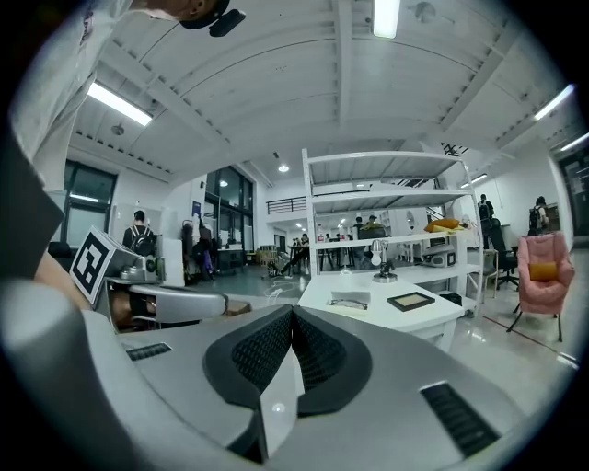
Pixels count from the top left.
**Question:** How far into the scene is the case at pixel (349, 301), counting from the camera? Use meters. Answer in JSON.
**Answer:** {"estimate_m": 0.48}

**Question:** Estimate how far from the lens the spot at (312, 171) is. Use meters. Answer in JSON.
**Answer:** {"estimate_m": 1.46}

**Question:** distance the spot at (277, 275) and the case at pixel (349, 301)
Use meters. Answer in JSON.
**Answer:** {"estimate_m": 2.95}

**Question:** I'd like to know which is nearer the camera: the spot at (314, 274) or the spot at (277, 275). Answer in JSON.
**Answer:** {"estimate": "spot at (314, 274)"}

